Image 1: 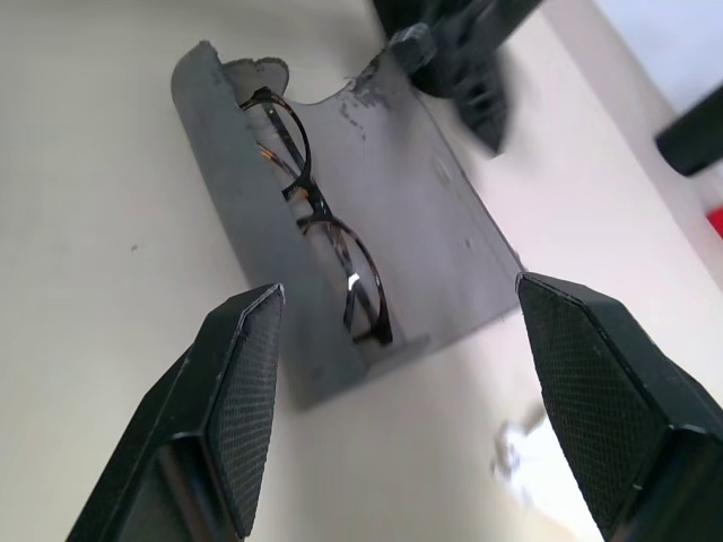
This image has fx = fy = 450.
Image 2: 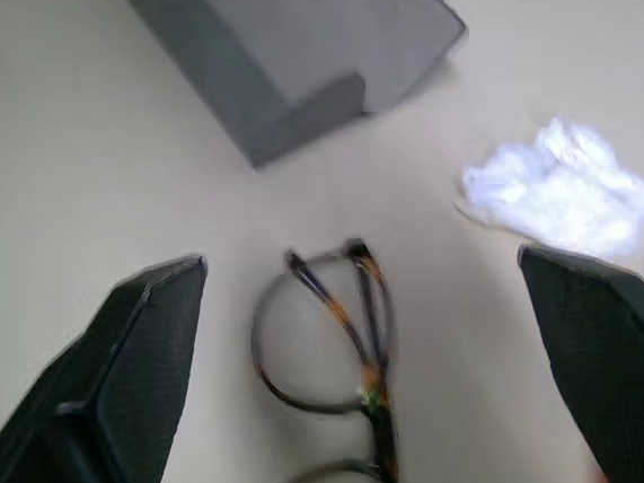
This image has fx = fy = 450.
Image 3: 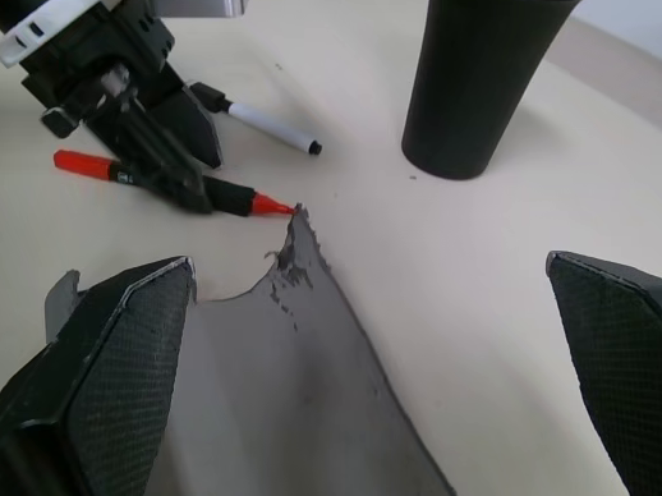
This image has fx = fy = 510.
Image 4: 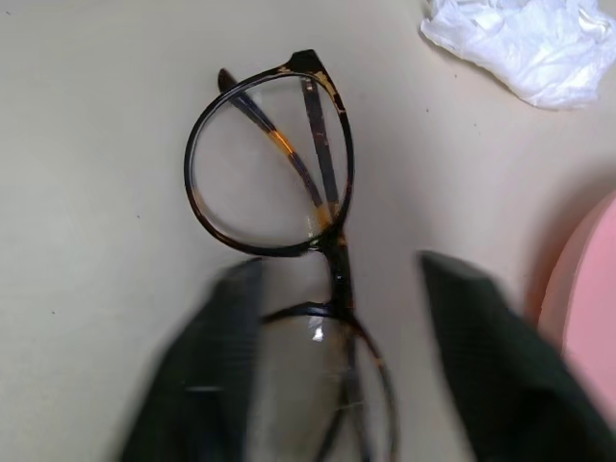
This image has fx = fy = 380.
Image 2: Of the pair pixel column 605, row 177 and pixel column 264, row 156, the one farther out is pixel column 605, row 177.
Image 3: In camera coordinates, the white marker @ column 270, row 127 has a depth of 33.2 cm.
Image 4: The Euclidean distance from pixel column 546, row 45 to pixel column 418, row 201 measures 10.8 cm.
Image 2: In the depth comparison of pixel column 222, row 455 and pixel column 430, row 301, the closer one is pixel column 222, row 455.
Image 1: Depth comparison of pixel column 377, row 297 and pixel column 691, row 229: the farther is pixel column 691, row 229.
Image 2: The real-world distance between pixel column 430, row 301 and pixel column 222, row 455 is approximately 9.3 cm.
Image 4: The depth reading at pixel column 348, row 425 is 11.0 cm.
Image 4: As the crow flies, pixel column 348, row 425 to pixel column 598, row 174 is 16.6 cm.
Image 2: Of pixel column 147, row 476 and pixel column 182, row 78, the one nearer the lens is pixel column 147, row 476.
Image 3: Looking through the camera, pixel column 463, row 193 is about 31.8 cm away.
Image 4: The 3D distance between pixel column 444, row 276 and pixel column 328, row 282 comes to 4.0 cm.
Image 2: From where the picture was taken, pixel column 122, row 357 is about 6.2 cm away.
